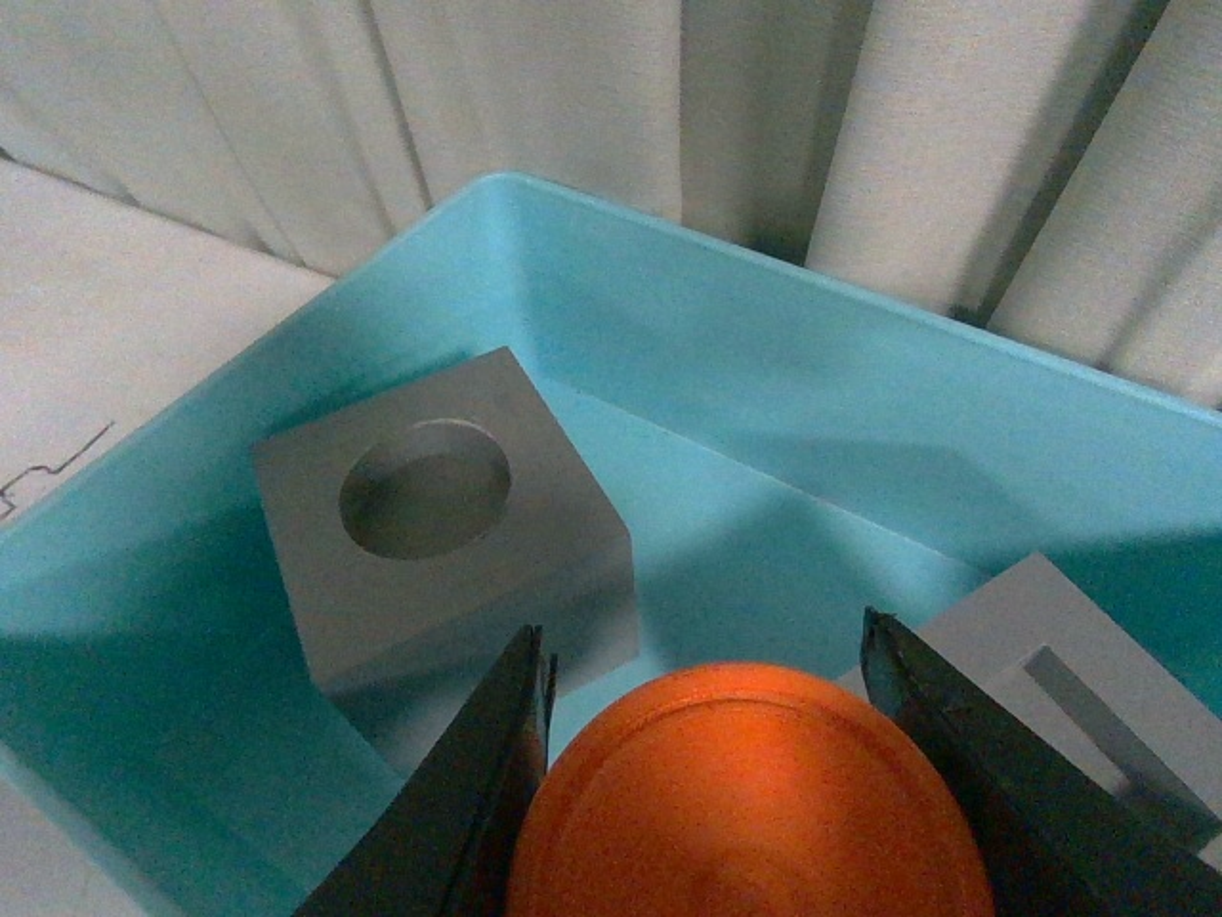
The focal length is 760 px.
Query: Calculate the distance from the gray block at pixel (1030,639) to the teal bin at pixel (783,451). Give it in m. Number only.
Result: 0.133
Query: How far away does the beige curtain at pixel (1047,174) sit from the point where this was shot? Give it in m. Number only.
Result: 0.214
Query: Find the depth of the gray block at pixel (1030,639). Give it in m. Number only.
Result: 0.193
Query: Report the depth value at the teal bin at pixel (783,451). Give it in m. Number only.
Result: 0.311
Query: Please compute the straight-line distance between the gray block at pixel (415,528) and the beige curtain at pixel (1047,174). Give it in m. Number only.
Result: 0.209
